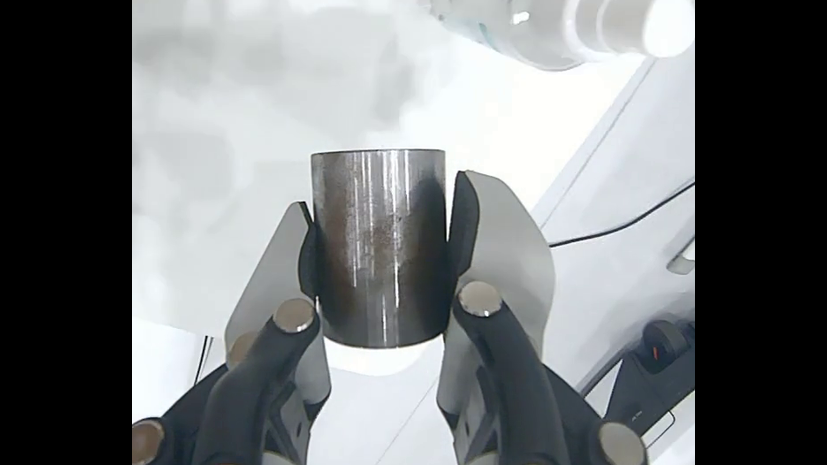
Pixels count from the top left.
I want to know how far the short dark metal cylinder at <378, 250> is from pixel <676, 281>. approx. 133.9cm
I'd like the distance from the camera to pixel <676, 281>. approx. 121.0cm
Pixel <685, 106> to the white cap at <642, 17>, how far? approx. 99.9cm
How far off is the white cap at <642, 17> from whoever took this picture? approx. 9.4cm
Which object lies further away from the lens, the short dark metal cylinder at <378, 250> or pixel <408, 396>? pixel <408, 396>
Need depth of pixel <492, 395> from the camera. approx. 7.7cm
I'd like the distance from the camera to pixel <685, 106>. approx. 90.5cm
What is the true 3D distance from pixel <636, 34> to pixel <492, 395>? approx. 8.7cm
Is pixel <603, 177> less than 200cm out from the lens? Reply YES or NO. YES
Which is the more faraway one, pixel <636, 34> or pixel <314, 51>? pixel <314, 51>
